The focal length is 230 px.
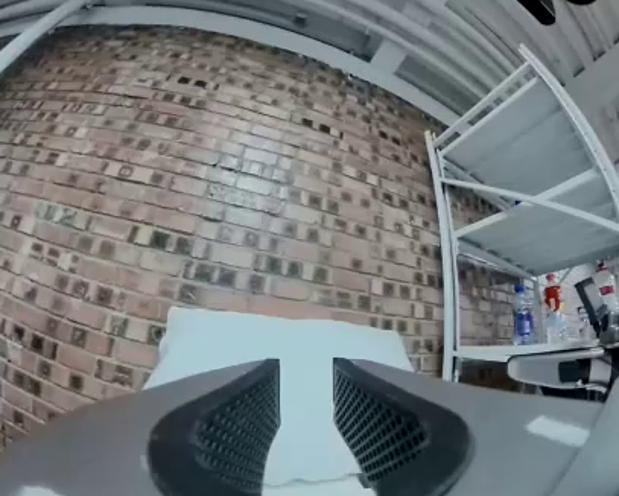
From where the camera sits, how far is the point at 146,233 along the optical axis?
21.47 inches

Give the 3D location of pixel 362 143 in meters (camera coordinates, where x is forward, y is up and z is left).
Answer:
(0.930, 0.451, -0.231)

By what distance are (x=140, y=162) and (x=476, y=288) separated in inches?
55.29

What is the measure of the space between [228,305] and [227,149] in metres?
0.501

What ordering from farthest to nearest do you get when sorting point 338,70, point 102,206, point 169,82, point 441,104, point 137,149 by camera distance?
point 441,104 > point 338,70 > point 169,82 > point 137,149 > point 102,206

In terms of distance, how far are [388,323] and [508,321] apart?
82.8cm

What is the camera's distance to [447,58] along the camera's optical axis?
1.048m

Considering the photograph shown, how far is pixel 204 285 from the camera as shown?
56.2 cm

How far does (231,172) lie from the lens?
686mm

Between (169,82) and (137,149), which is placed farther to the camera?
(169,82)

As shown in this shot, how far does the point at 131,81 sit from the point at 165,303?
0.905 meters

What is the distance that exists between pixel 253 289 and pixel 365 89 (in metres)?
1.201

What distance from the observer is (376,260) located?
76.4cm

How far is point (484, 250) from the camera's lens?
877mm

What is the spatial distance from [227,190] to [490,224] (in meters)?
0.890

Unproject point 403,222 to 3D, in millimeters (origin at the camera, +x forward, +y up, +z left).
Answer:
(864, 98, -371)

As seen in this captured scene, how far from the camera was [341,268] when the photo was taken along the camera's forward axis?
2.331 ft

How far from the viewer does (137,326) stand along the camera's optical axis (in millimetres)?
472

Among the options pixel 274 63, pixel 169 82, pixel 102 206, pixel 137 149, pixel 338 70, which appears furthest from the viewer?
pixel 338 70

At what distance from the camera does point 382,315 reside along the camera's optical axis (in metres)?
0.708

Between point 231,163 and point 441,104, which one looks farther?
point 441,104

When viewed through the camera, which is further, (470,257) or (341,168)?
(470,257)

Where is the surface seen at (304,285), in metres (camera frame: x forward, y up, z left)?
(0.654, -0.108, 0.013)
